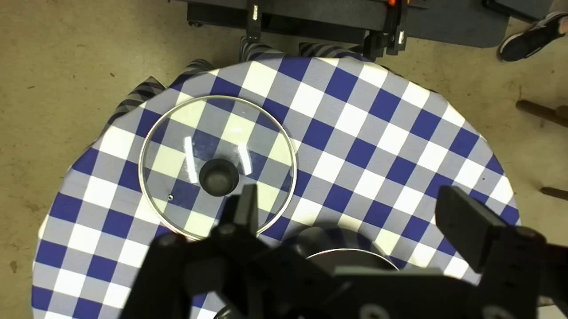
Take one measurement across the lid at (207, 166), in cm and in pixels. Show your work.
Actual size ≈ 24.7 cm
Edge pixels: (139, 174), (295, 158)
Size in pixels = √((295 - 139)² + (174 - 158)²) = 157 px
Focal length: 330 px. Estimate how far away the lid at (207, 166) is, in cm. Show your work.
Depth = focal length × actual size / size in pixels = 330 × 24.7 / 157 = 51.9 cm
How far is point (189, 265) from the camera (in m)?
0.102
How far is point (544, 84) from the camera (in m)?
1.385
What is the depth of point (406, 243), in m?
0.597
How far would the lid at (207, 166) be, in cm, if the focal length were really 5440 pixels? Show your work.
Depth = focal length × actual size / size in pixels = 5440 × 24.7 / 157 = 855.8 cm
